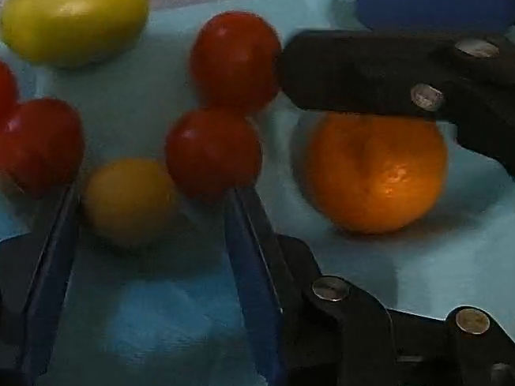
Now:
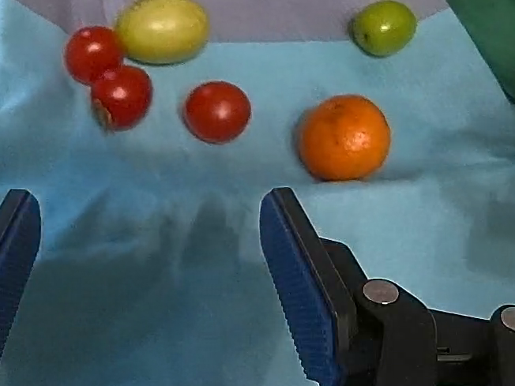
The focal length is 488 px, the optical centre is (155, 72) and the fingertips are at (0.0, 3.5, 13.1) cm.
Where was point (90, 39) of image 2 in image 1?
out of view
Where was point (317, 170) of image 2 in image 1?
[341, 221]
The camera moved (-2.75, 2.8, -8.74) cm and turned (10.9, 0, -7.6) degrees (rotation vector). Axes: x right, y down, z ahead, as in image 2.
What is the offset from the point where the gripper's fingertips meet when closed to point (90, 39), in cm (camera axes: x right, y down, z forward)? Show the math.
Same point in image 1: out of view, so can't triangulate
Depth by eye: about 21.8 cm
Right of the camera = (x - centre x) * depth / focal length = (90 - 155) * 21.8 / 488 = -2.9 cm
Down from the camera = (y - centre y) * depth / focal length = (39 - 72) * 21.8 / 488 = -1.5 cm
Offset = (right, down, depth) - fingertips = (-2.9, -1.5, 21.8) - (0.0, 3.5, 13.1) = (-2.9, -5.0, 8.7) cm
Between the fingers? no
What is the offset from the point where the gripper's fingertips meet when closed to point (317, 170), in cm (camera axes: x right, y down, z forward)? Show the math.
Same point in image 1: (341, 221)
Lens distortion: large, but it mostly cancels out here
Corrected for the turn = (341, 221) rotated by (-10.9, 0, 7.6) degrees = (328, 356)
Parallax in y = 356 - 170 = 186 px
Pixels from centre = 356 - 72 = 284 px
Depth = (focal length * move down - pixels from centre * move ahead) / parallax = (488 * 2.8 - 284 * (-8.74)) / 186 = (1366.4 - (-2482.16)) / 186 = 3848.56 / 186 = 20.7 cm
Right of the camera: about 7.3 cm
Down from the camera: about 4.4 cm
Offset = (right, down, depth) - fingertips = (7.3, 4.4, 20.7) - (0.0, 3.5, 13.1) = (7.3, 0.9, 7.6) cm
Between the fingers? no
